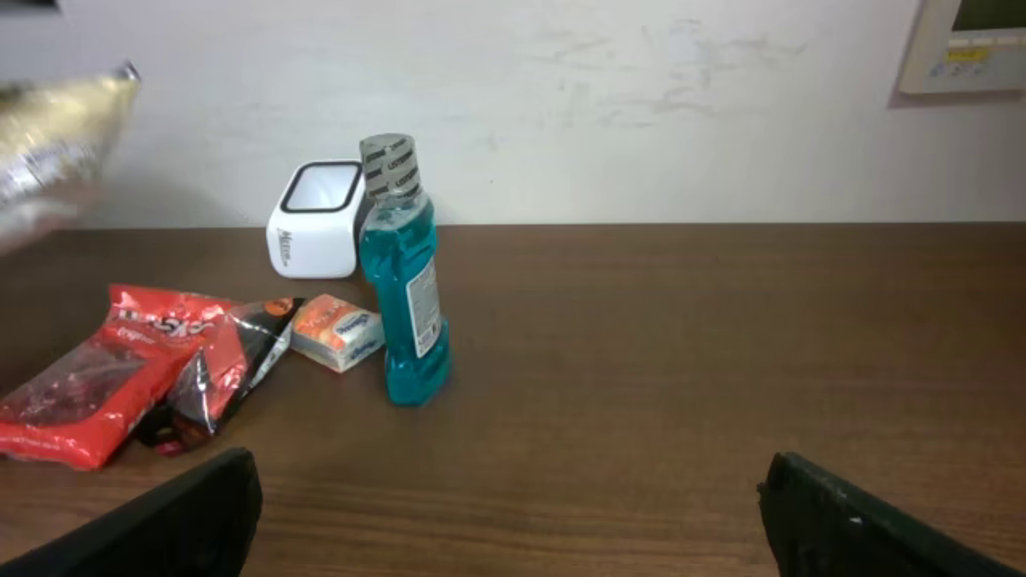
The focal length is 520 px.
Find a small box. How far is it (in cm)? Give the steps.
Position in the image: (337, 329)
Edge pixels: (296, 318), (375, 350)
Apparent span = √((375 − 296)² + (350 − 318)²) = 85 px
Actual span ≈ 6.6 cm
Distance = focal length × actual span ÷ apparent span = 520 × 6.6 ÷ 85 = 40.4 cm
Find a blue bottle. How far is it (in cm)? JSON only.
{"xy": [396, 238], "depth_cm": 29.6}
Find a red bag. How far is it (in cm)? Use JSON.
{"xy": [72, 411], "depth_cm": 33.1}
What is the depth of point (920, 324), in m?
0.414
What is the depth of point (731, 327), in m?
0.422
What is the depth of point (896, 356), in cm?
38.1
